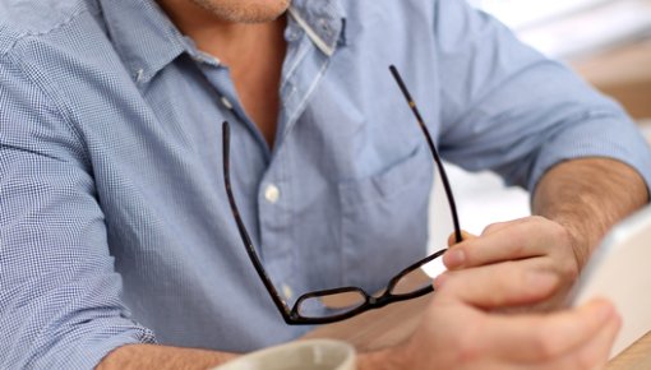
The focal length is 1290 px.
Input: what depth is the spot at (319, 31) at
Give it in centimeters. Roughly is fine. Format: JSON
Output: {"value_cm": 102}
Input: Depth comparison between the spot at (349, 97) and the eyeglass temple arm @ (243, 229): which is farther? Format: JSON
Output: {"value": "spot at (349, 97)"}
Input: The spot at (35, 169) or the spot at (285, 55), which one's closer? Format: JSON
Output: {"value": "spot at (35, 169)"}
